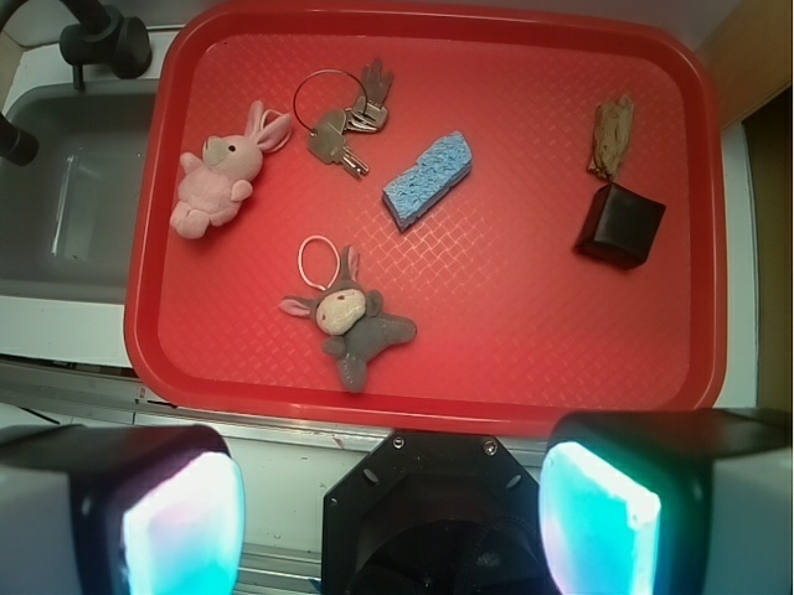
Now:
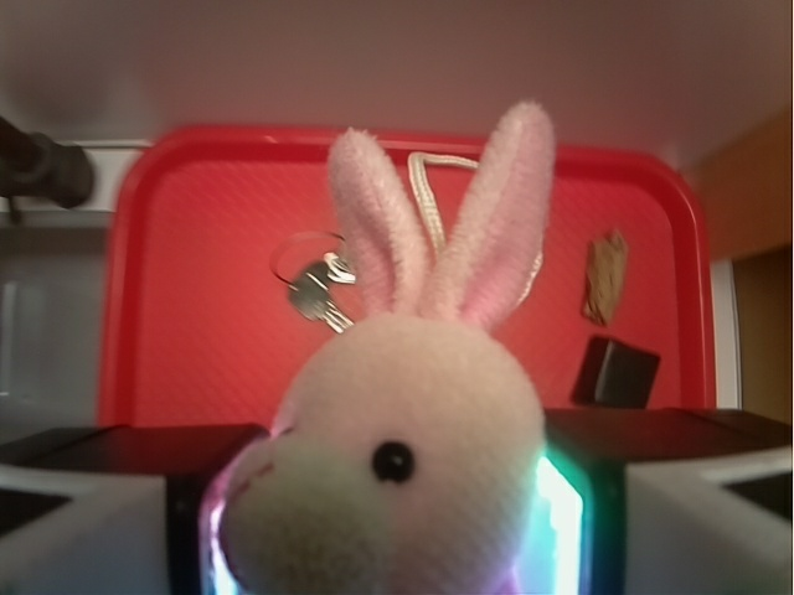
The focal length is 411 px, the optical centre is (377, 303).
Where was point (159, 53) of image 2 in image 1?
out of view
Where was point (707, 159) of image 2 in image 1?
[713, 34]
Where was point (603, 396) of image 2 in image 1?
[603, 237]
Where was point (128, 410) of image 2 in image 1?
[166, 238]
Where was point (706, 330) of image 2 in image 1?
[716, 191]
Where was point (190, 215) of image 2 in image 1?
[229, 78]
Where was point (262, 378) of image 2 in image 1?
[283, 215]
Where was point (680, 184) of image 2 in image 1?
[688, 57]
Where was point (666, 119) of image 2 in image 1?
out of view
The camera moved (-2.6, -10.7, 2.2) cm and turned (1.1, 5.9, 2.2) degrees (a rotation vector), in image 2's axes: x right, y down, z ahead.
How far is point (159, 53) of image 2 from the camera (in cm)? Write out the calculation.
Match in image 1: out of view, so can't triangulate
Depth ≈ 21.4 cm
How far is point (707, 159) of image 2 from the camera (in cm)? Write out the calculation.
Match in image 1: (713, 34)
Lens distortion: too large to triangulate
Depth ≈ 29.0 cm
